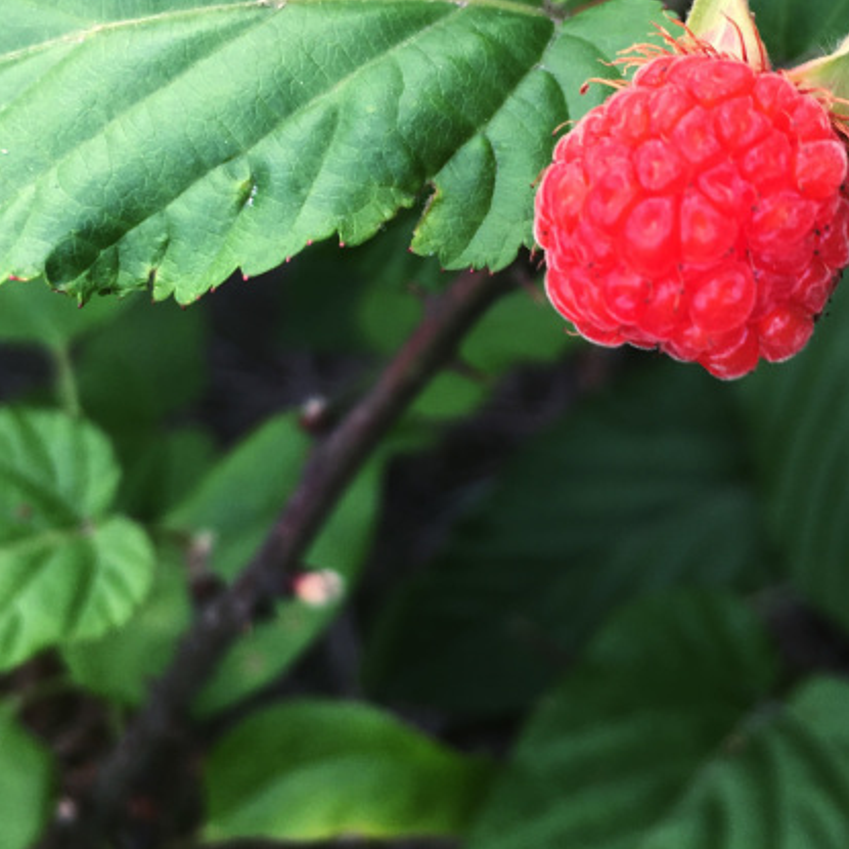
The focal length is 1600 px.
* **width (the red raspberry @ <698, 213>):** 1.7cm
* **Distance (the red raspberry @ <698, 213>, the green leaf @ <170, 23>):** 3.1cm
* **the red raspberry @ <698, 213> distance from lens:** 7.6cm
